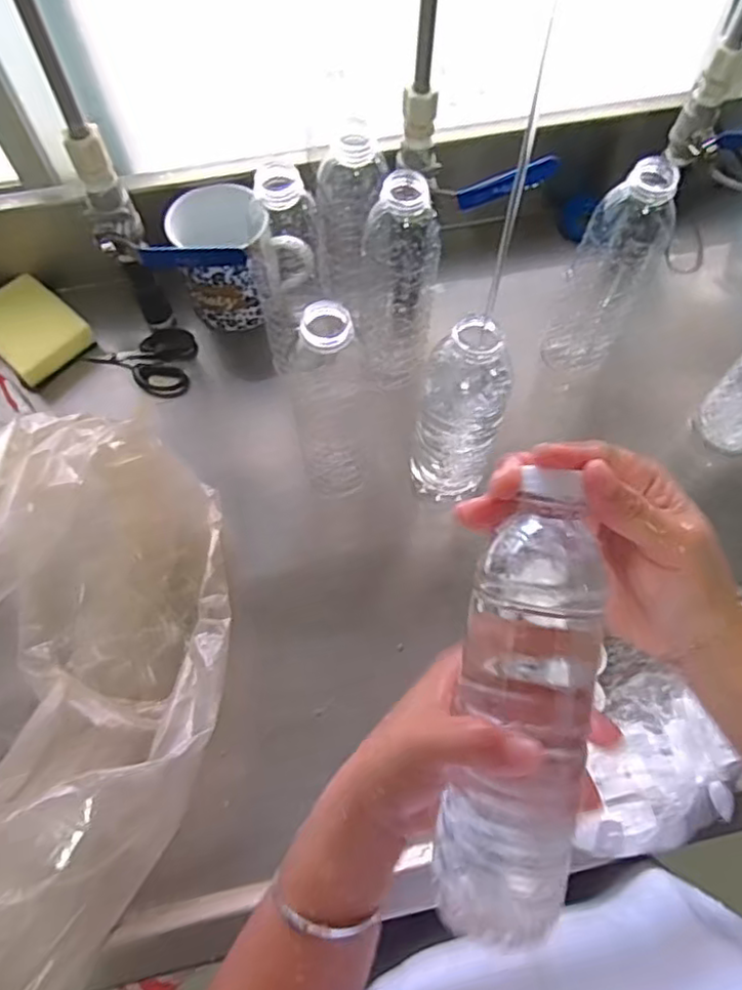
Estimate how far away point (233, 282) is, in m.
0.565
